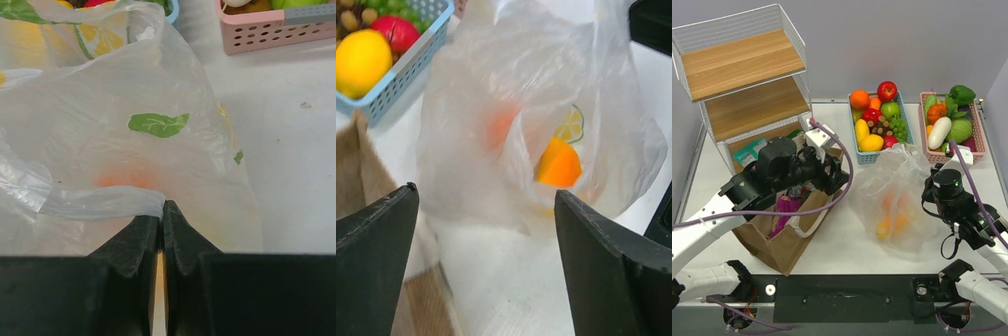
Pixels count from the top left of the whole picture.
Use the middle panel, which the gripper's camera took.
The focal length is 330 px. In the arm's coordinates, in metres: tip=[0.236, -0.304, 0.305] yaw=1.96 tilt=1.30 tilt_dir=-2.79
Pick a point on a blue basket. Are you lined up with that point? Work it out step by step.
Blue basket: pixel (403, 60)
Spot straight below the gripper: (458, 263)
Offset right in the image: about -0.086 m
Offset up in the image: about 0.233 m
Image right, in the arm's axes = (cos(yaw), sin(yaw)) = (cos(1.96), sin(1.96)) = (-0.379, 0.925)
Image up, in the arm's axes = (-sin(yaw), cos(yaw)) = (-0.925, -0.379)
Move = offset right * image right + offset up * image up = -0.086 * (-0.379, 0.925) + 0.233 * (-0.925, -0.379) = (-0.183, -0.168) m
Goal = tip + move = (0.236, -0.304) + (-0.183, -0.168) = (0.053, -0.472) m
Distance to move = sqrt((-0.183)^2 + (-0.168)^2) = 0.248 m
Lined up (within 0.02 m)? 0.248 >= 0.02, so no
